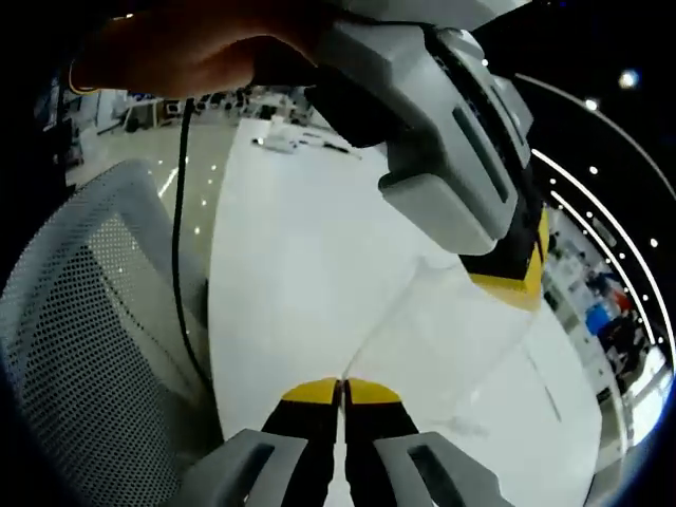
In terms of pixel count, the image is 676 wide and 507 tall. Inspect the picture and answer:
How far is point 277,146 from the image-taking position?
2.055ft

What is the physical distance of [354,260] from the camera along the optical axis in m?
0.348

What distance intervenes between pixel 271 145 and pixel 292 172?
0.698 ft

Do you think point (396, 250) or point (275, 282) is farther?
point (396, 250)

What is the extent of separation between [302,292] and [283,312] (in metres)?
0.040

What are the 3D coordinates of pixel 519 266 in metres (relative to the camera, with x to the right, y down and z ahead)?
(0.065, 0.000, 0.061)

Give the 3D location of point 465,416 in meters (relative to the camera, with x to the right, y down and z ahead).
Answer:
(0.161, 0.189, 0.204)

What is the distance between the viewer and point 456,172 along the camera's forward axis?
4.1 cm

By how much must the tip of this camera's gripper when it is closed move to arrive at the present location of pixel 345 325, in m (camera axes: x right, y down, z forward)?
(-0.003, 0.012, 0.125)

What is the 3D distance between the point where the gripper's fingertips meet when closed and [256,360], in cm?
10.8

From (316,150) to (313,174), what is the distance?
0.295 meters

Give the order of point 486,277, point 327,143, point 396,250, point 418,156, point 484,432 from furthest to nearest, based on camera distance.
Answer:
point 327,143 → point 396,250 → point 484,432 → point 486,277 → point 418,156

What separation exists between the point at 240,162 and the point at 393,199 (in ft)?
1.814

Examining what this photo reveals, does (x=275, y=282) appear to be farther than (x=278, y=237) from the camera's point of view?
No

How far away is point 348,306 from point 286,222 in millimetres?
177

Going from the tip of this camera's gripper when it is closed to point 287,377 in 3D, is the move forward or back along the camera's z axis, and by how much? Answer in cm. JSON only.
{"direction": "forward", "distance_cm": 5.6}

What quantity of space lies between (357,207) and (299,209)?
157 millimetres

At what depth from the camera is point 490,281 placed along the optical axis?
7.1 cm

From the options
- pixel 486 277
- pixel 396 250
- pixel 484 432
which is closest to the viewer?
pixel 486 277

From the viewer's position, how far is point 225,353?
17.6 cm

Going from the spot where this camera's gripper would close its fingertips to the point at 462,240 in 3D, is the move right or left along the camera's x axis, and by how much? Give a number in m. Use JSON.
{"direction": "right", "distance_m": 0.023}

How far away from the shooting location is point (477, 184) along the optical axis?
0.044 m

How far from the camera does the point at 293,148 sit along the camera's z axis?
2.163ft

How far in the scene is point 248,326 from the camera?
206mm

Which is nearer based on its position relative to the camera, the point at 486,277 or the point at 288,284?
the point at 486,277

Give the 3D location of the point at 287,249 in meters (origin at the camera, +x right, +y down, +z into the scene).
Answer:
(-0.072, -0.025, 0.310)

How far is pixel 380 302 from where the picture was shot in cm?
30.1
